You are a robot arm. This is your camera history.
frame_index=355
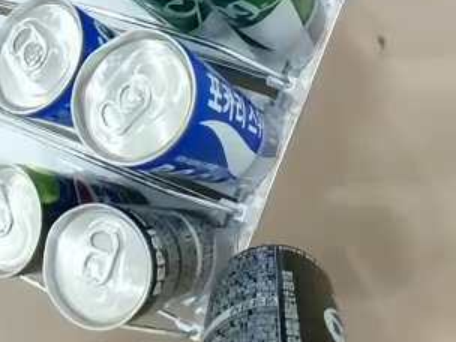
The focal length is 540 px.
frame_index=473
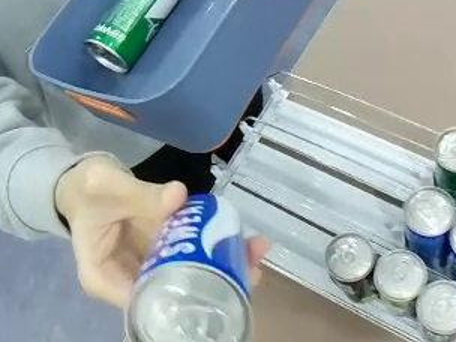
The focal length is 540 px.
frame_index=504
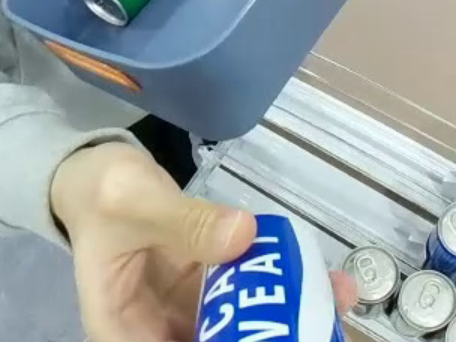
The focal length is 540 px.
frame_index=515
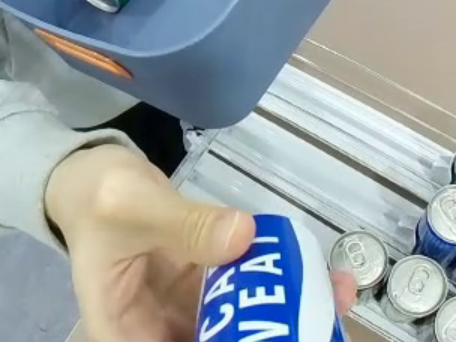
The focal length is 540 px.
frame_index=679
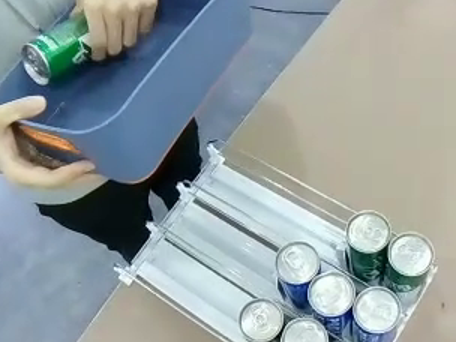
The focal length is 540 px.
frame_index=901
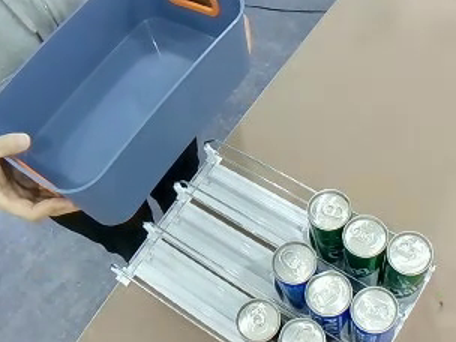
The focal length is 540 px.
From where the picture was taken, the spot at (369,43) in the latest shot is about 89.3 centimeters away.
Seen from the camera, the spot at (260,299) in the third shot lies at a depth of 14.9 centimeters.
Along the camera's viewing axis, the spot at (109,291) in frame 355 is 21.5 centimeters out.
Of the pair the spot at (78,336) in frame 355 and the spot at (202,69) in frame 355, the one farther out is the spot at (78,336) in frame 355.
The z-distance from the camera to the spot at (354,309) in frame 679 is 54.4 centimeters.
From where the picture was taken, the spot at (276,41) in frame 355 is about 28.1 centimeters away.
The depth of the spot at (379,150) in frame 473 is 68.4 centimeters.
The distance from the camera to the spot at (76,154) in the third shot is 25.0 centimeters.
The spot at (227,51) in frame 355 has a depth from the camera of 32.1 centimeters.
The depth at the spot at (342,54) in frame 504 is 66.5 centimeters.
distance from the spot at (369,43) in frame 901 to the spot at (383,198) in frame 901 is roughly 30.0 centimeters
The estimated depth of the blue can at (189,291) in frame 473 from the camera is 20.7 centimeters.
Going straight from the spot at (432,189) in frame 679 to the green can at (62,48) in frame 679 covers 53.4 centimeters.
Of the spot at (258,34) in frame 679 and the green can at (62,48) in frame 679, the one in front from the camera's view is the green can at (62,48) in frame 679.
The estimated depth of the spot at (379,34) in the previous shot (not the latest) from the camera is 90.4 centimeters.
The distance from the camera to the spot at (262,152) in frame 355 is 29.1 centimeters.
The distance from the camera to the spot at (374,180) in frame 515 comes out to 58.6 centimeters.
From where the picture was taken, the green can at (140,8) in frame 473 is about 50.5 centimeters away.
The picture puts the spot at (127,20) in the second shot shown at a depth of 50.0 centimeters.
